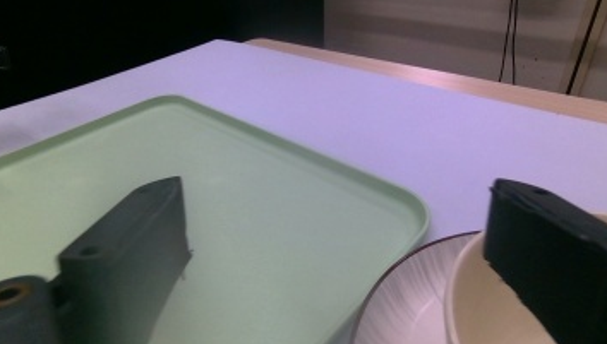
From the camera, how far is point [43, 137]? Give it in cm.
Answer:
42.8 centimetres
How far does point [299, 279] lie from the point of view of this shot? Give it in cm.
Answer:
22.8 centimetres
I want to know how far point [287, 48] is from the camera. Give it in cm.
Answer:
72.1 centimetres
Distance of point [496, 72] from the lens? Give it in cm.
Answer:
145.5 centimetres
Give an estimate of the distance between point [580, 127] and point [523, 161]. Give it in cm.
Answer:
9.3 centimetres
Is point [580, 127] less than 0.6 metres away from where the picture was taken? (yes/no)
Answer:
yes
